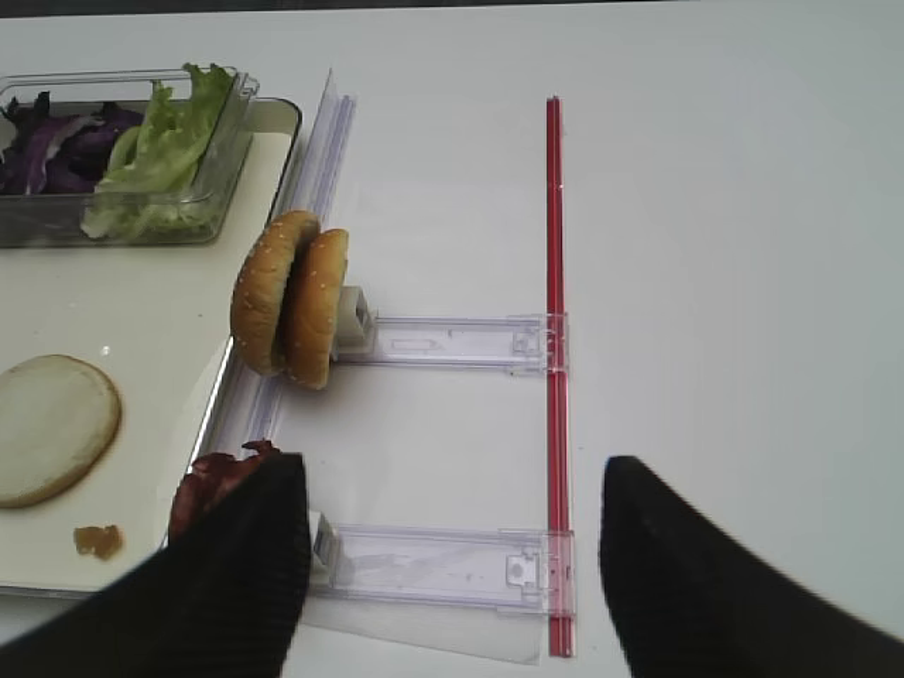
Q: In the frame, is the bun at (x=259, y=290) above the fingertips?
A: Yes.
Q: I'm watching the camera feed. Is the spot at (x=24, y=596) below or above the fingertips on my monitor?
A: Below.
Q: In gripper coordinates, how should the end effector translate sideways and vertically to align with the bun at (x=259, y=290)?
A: Left by 0.092 metres and down by 0.034 metres.
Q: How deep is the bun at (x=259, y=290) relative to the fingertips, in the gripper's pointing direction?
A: About 0.212 metres.
